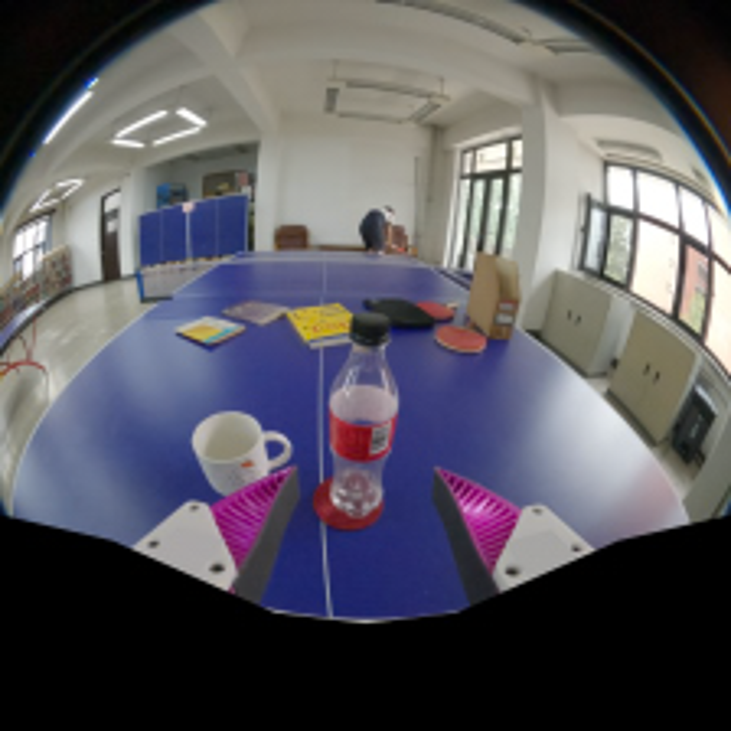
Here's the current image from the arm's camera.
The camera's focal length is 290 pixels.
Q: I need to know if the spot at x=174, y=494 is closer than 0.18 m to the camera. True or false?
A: False
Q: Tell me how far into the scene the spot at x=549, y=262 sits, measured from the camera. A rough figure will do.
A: 2.60 m
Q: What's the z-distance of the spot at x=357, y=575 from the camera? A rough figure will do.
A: 0.25 m
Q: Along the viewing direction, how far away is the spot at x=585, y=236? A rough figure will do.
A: 2.51 m
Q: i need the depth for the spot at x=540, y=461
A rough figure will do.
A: 0.41 m
